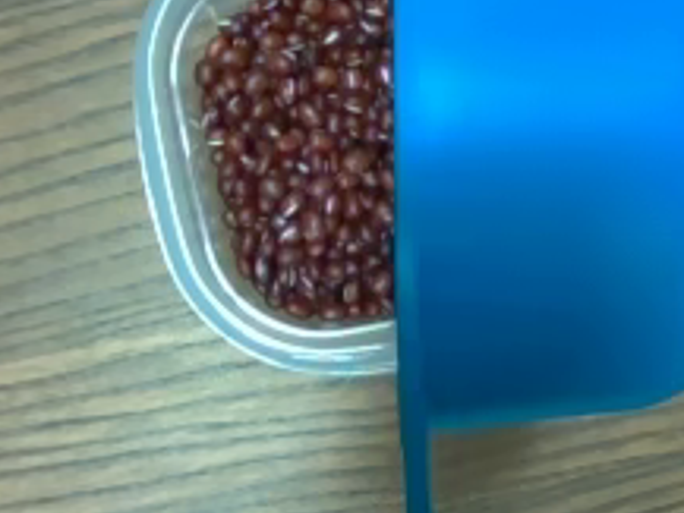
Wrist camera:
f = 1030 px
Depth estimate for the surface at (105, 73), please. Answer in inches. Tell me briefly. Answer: It's about 12.9 inches away.
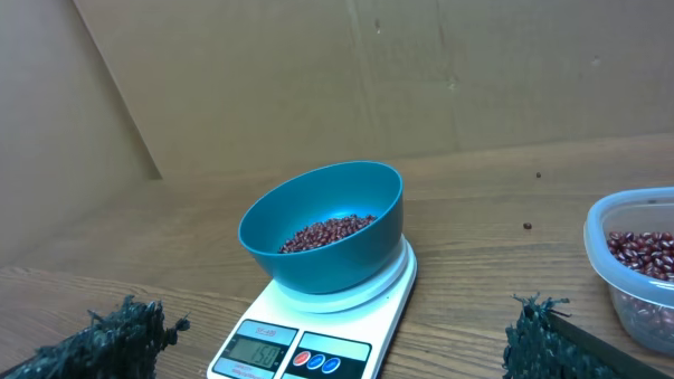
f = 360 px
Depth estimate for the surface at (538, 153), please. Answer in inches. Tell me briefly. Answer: It's about 20.9 inches away.
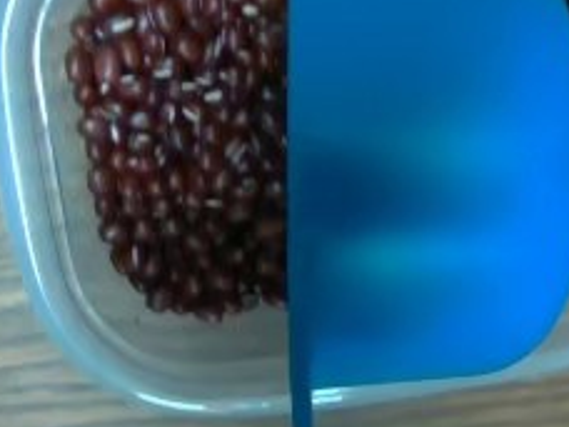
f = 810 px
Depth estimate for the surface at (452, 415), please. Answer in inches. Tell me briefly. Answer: It's about 10.1 inches away.
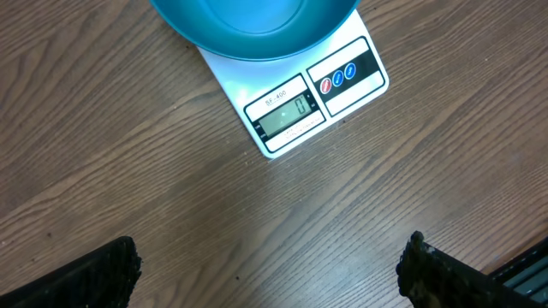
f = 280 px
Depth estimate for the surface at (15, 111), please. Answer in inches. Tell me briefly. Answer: It's about 11.0 inches away.
